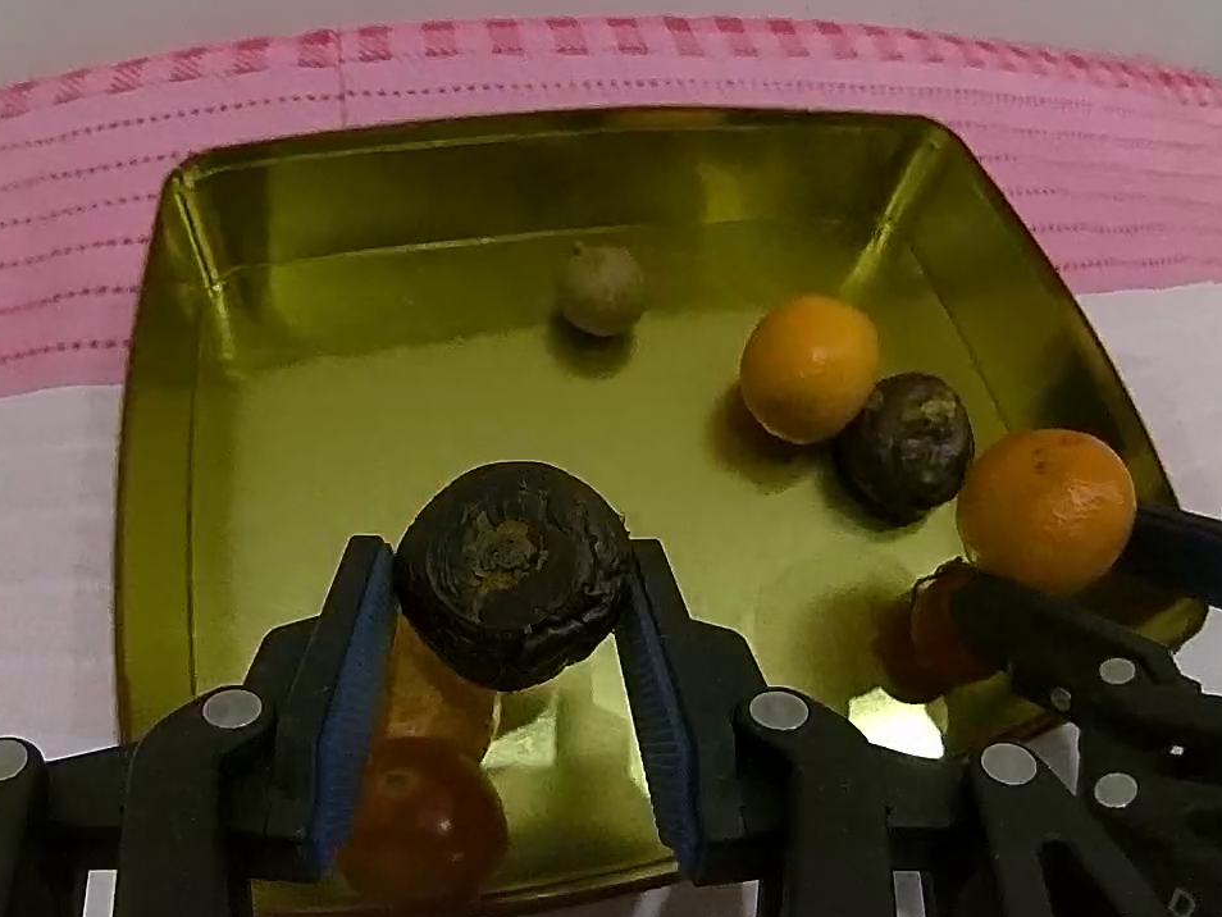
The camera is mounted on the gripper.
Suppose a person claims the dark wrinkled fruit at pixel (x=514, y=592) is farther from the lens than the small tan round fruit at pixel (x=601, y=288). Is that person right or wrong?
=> Wrong.
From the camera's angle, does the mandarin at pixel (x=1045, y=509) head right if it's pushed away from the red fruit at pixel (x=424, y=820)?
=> Yes.
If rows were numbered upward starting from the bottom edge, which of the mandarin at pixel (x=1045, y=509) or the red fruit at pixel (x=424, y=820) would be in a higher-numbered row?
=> The mandarin.
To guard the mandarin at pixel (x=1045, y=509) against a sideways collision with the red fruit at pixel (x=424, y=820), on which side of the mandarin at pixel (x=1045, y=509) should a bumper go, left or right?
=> Left.
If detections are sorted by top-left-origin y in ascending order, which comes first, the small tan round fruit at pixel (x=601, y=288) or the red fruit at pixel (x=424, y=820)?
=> The small tan round fruit.
